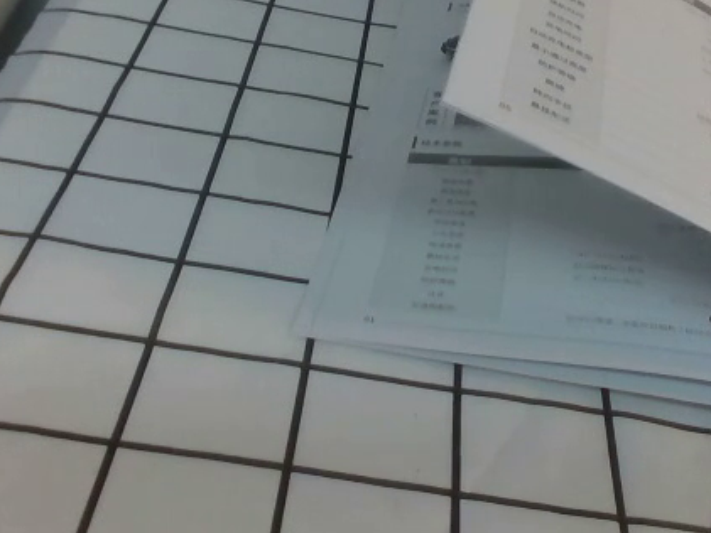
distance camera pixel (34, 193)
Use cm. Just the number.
36.1

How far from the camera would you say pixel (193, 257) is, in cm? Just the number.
34.8

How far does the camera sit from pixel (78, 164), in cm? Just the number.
37.7

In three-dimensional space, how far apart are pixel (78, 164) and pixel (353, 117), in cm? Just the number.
11.3

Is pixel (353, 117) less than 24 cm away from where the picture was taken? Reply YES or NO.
NO

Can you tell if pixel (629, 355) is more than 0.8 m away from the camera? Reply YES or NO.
NO

